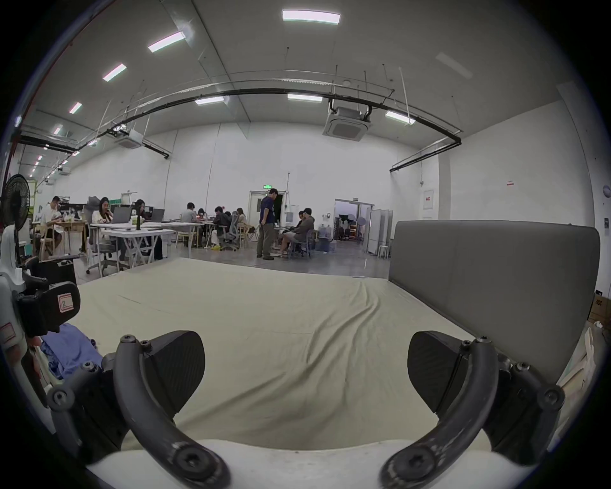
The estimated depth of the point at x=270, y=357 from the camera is 45.6 cm.
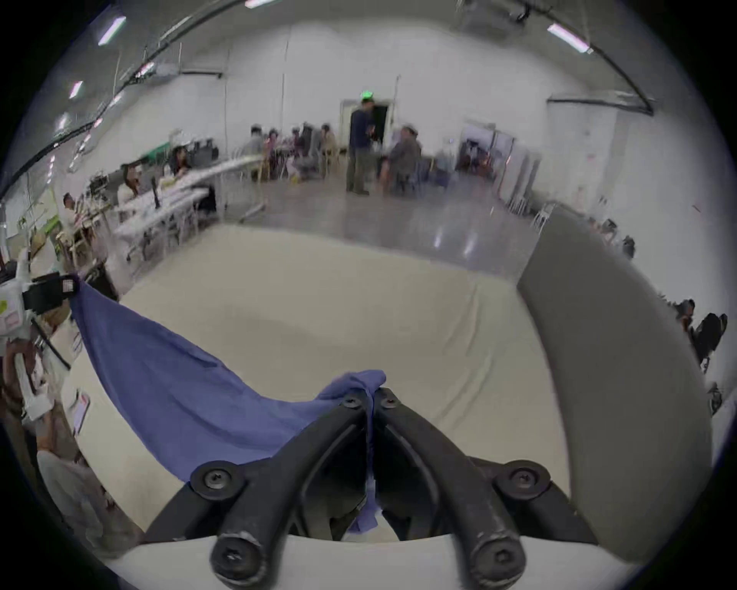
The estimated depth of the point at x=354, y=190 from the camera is 354.4 cm.
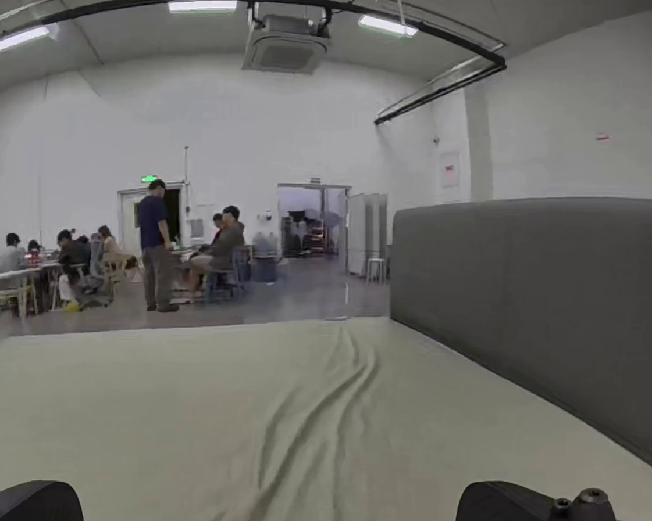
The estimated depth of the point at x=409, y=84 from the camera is 813.6 cm.
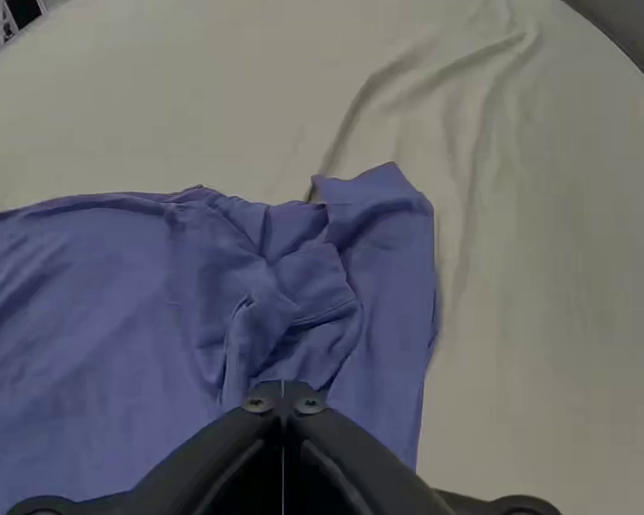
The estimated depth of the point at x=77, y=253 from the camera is 26.7 cm.
